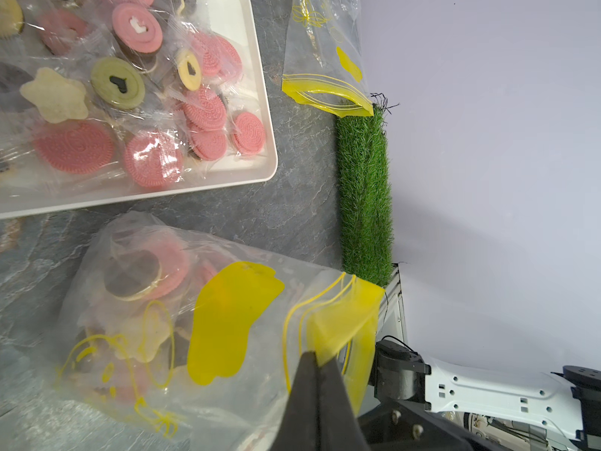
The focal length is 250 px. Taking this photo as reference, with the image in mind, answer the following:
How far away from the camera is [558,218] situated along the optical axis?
0.48 m

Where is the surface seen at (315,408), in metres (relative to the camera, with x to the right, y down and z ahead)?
(0.004, 0.045, 0.067)

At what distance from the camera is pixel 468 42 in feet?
1.64

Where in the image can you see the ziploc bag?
(222, 332)

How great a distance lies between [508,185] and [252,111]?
0.55 m

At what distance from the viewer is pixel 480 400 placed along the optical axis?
12.71 inches

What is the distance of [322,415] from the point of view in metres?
0.07

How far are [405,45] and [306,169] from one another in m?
0.41

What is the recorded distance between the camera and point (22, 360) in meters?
0.18

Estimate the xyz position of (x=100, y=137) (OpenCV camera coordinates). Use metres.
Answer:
(-0.145, -0.060, 0.190)

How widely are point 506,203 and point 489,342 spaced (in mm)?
332

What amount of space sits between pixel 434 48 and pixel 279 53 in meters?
0.38

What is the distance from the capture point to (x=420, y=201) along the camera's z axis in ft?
2.08

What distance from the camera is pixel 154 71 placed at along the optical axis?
20.0 centimetres

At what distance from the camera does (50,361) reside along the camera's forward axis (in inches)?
7.47

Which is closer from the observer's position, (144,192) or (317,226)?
(144,192)

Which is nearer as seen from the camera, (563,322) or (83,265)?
(83,265)

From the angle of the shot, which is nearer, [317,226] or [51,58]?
[51,58]
